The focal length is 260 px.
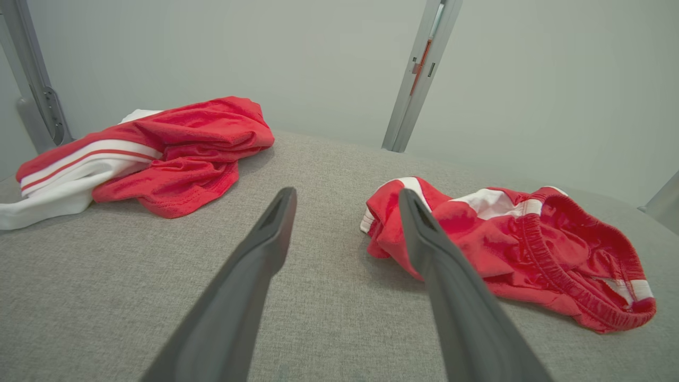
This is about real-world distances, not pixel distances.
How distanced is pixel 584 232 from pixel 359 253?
26.8cm

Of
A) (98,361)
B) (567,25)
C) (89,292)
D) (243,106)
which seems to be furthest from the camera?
(567,25)

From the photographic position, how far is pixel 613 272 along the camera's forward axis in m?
0.257

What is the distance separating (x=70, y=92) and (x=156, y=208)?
81.3cm

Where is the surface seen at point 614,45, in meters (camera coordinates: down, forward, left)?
(-0.349, 0.623, -0.708)

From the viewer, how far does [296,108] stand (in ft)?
2.370

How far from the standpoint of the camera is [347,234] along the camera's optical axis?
0.260 metres

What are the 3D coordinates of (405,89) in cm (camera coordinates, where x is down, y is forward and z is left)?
(-24.7, 69.4, -17.9)

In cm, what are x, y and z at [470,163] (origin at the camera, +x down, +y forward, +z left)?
(-5.8, 80.7, -41.3)

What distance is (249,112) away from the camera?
1.300 ft

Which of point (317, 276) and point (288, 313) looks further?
point (317, 276)

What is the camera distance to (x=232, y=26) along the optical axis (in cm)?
61.6

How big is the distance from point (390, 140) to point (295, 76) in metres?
0.323

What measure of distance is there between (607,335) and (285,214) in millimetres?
325

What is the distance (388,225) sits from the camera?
19.2 centimetres

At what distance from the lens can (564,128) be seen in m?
0.743

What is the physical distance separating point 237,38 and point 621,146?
3.843ft

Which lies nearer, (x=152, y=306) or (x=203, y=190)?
(x=152, y=306)

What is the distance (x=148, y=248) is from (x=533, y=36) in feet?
2.832

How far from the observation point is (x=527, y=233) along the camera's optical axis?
0.808 feet

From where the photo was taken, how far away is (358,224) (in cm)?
27.3

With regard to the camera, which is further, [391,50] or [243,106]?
[391,50]

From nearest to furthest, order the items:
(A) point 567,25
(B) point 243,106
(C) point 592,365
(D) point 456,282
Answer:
1. (D) point 456,282
2. (C) point 592,365
3. (B) point 243,106
4. (A) point 567,25
